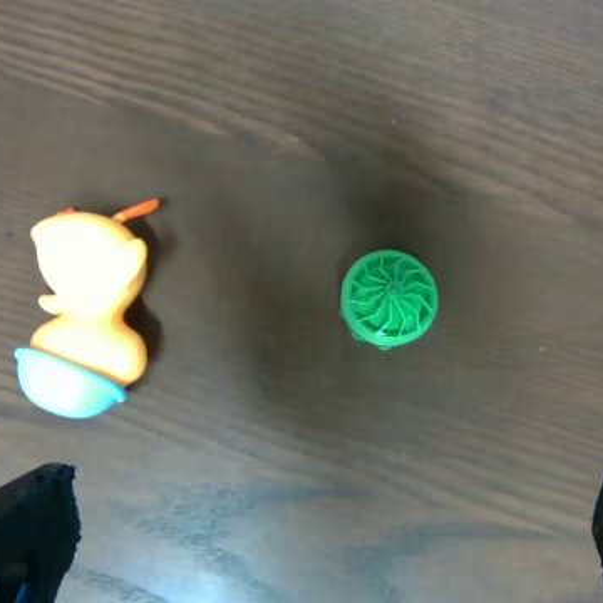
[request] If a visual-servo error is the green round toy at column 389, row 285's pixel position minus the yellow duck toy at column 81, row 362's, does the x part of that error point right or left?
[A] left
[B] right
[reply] [B]
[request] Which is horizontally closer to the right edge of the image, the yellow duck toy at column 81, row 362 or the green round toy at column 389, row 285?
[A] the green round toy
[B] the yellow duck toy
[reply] [A]
